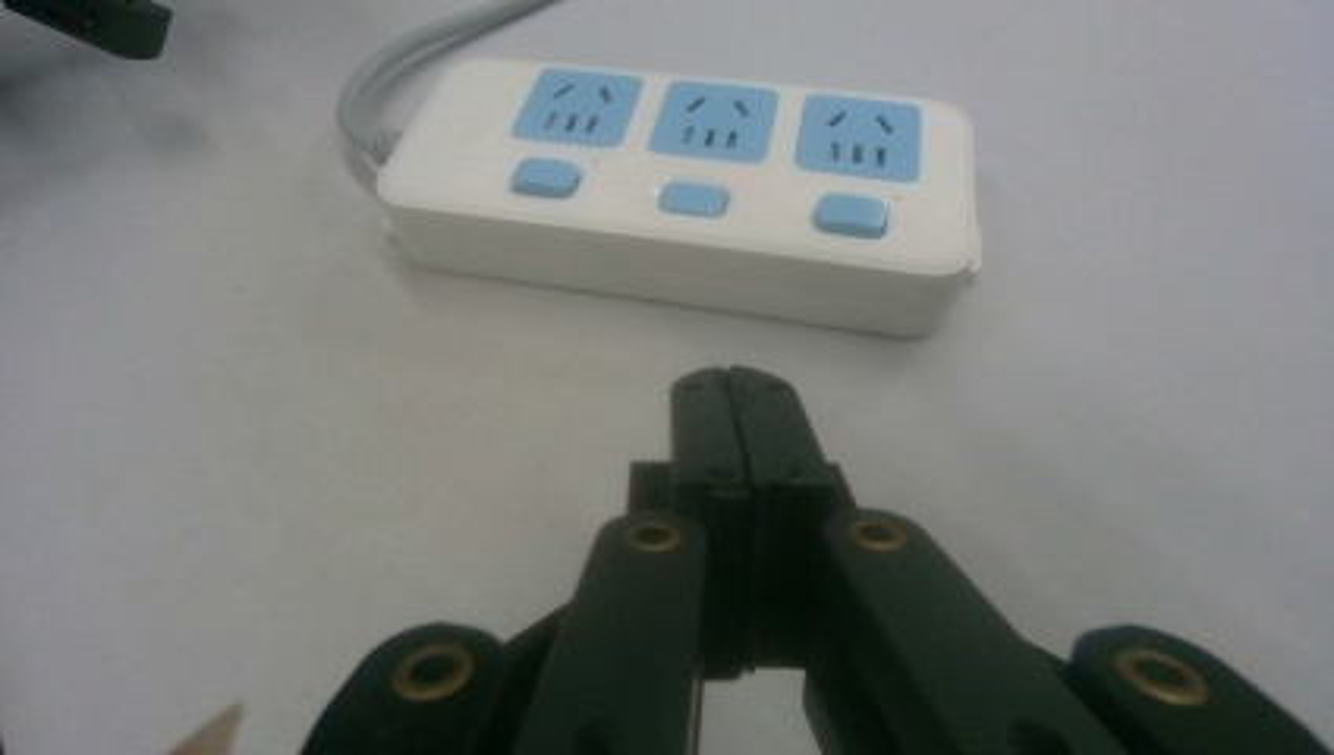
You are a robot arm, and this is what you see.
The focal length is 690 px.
Operator: How far is the white three-socket power strip from me, looking through this camera (mm)? No need to be exact. Answer in JSON.
Robot: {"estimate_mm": 185}
Operator: In the real world, how long is the white three-socket power strip (mm)? No need to be exact. Answer in JSON.
Robot: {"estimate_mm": 166}
